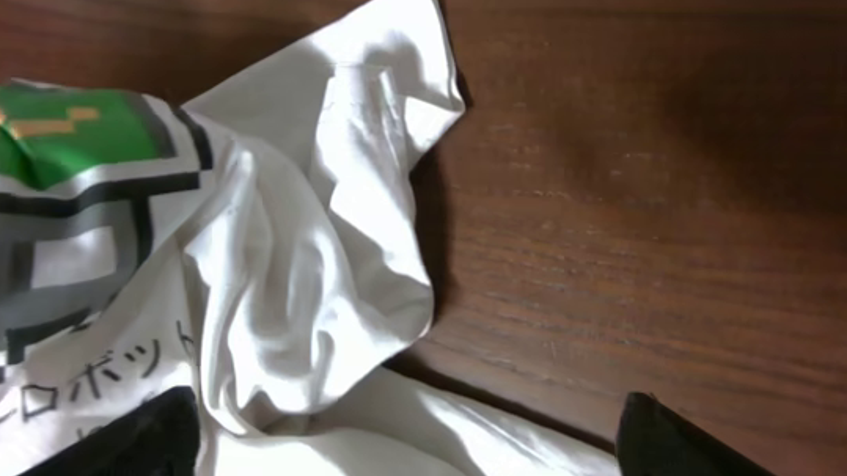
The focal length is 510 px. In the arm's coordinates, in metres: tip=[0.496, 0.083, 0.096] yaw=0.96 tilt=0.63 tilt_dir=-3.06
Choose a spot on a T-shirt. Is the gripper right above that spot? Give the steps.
T-shirt: at (304, 278)
Going straight down, the gripper lands at: (526, 350)
Gap right in the picture ≈ -0.080 m
Gap up in the picture ≈ 0.025 m
Picture right, in the arm's axes = (cos(yaw), sin(yaw)) = (cos(0.96), sin(0.96)) = (0.574, 0.819)
Picture up, in the arm's axes = (-sin(yaw), cos(yaw)) = (-0.819, 0.574)
Move = gap right * picture right + gap up * picture up = -0.080 * (0.574, 0.819) + 0.025 * (-0.819, 0.574) = (-0.066, -0.051) m
New position = tip + move = (0.496, 0.083) + (-0.066, -0.051) = (0.430, 0.032) m
Distance to move = sqrt((-0.066)^2 + (-0.051)^2) = 0.083 m
Lined up (within 0.02 m)? 0.083 >= 0.02, so no
